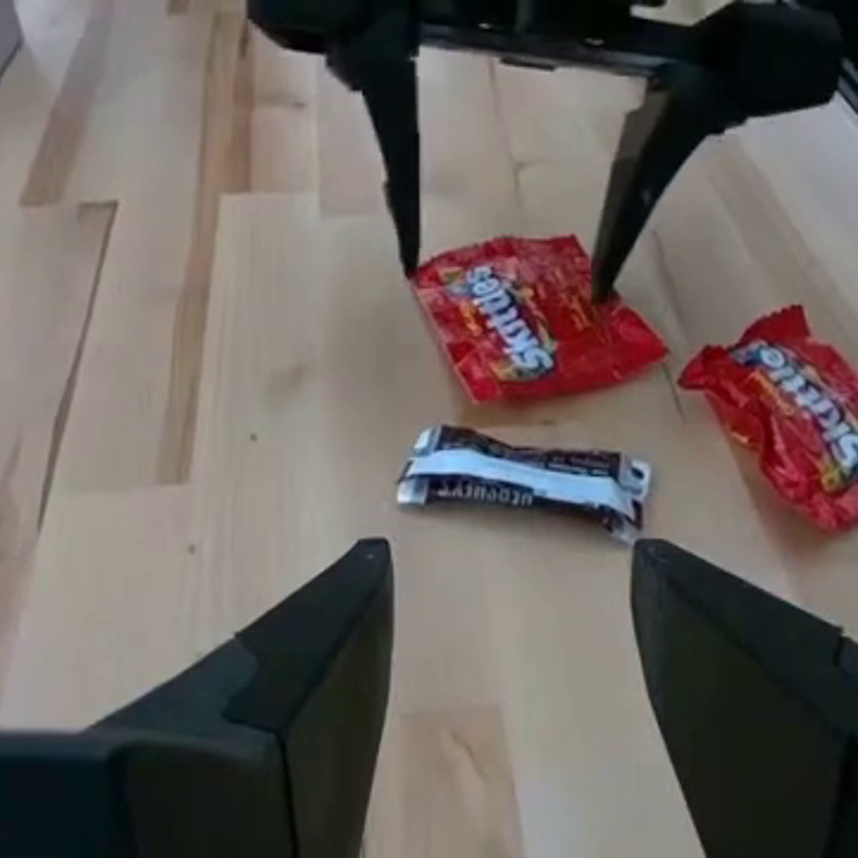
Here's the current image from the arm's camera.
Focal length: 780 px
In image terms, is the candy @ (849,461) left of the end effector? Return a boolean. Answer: False
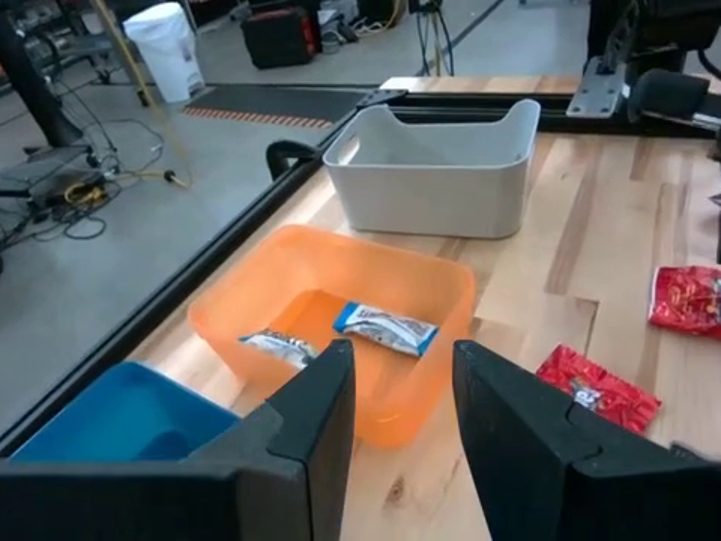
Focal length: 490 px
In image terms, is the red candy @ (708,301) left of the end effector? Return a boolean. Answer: False
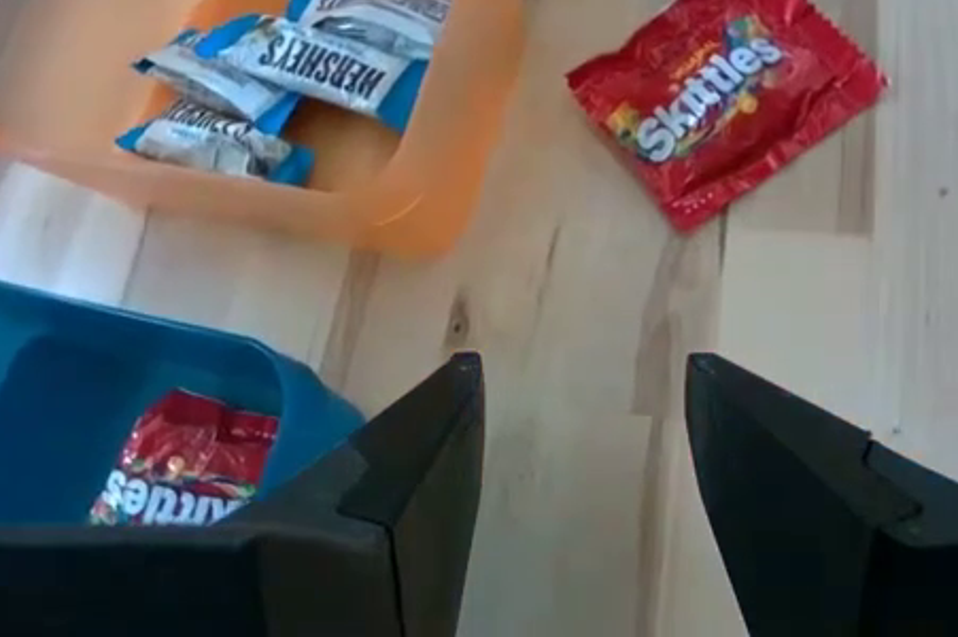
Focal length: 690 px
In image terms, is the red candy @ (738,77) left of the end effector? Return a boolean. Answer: False
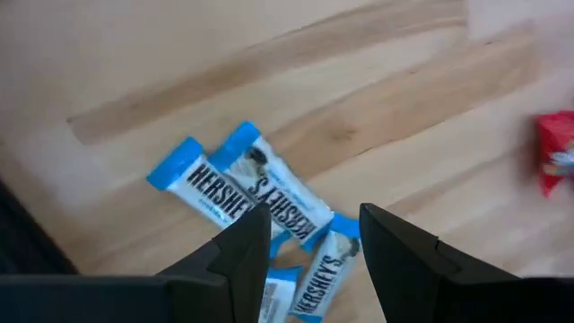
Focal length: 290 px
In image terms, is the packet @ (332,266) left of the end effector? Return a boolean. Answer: False
